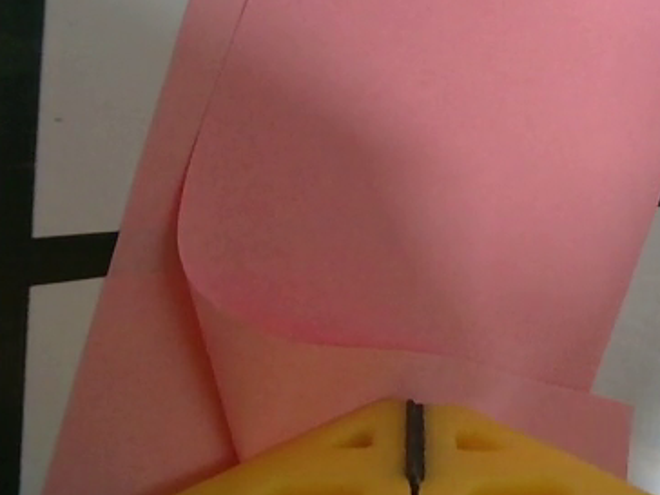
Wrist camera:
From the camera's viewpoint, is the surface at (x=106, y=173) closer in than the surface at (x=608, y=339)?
Yes.

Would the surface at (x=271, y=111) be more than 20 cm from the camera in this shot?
No.

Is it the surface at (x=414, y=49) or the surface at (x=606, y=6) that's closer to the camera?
The surface at (x=414, y=49), it seems.

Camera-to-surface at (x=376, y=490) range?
7.2 cm from the camera.

